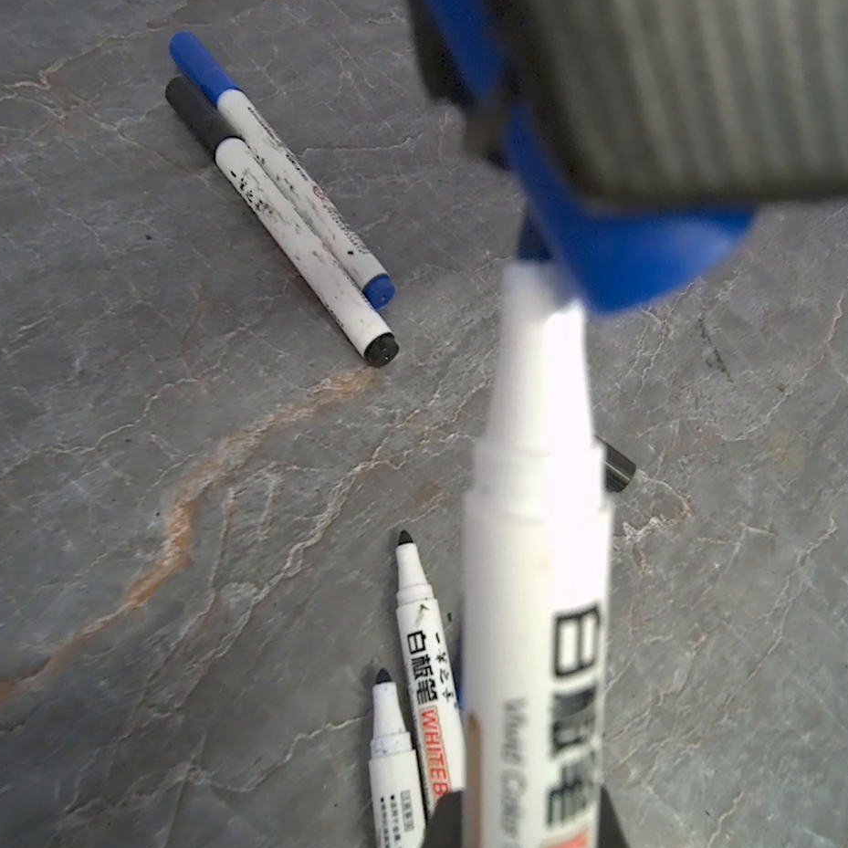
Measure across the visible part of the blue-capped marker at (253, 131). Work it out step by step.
Actual size ~ 14.2 cm
Edge pixels: (174, 35), (390, 299)
Apparent size = sqrt((390 - 174)**2 + (299 - 35)**2) = 341 px
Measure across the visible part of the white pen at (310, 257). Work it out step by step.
Actual size ~ 14.1 cm
Edge pixels: (174, 78), (389, 360)
Apparent size = sqrt((389 - 174)**2 + (360 - 78)**2) = 355 px
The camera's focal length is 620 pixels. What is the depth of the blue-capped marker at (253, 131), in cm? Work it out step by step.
Depth = focal length * actual size / apparent size = 620 * 14.2 / 341 = 25.8 cm
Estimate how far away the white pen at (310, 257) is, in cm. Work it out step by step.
Depth = focal length * actual size / apparent size = 620 * 14.1 / 355 = 24.6 cm
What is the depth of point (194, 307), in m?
0.22
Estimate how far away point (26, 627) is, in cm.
17.0
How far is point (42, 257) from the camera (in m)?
0.21
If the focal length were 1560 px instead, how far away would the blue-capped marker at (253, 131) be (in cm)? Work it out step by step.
Depth = focal length * actual size / apparent size = 1560 * 14.2 / 341 = 65.0 cm
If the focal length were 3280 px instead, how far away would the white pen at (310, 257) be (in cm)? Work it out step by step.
Depth = focal length * actual size / apparent size = 3280 * 14.1 / 355 = 130.3 cm
